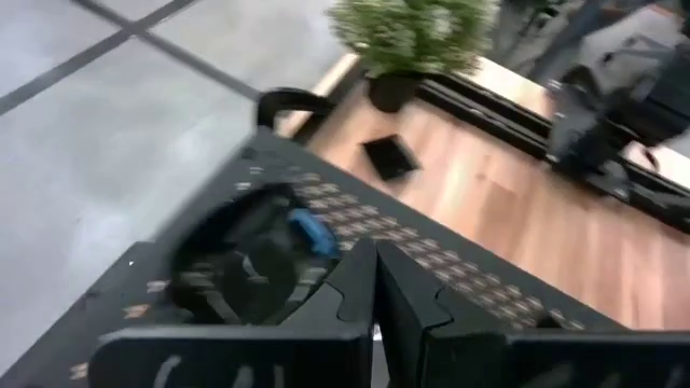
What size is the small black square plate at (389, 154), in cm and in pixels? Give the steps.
True span ≈ 5.9 cm
Opposite edges: (380, 138), (402, 175)
Span in pixels = √((402 - 380)² + (175 - 138)²) = 43 px
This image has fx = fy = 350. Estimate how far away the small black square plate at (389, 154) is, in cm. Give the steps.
Depth = focal length · true span / span in pixels = 350 · 5.9 / 43 = 48.0 cm
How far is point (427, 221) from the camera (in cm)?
23.2
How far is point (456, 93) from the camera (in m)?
0.53
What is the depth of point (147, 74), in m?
1.52
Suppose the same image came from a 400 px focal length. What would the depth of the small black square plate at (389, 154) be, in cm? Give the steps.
Depth = focal length · true span / span in pixels = 400 · 5.9 / 43 = 54.9 cm
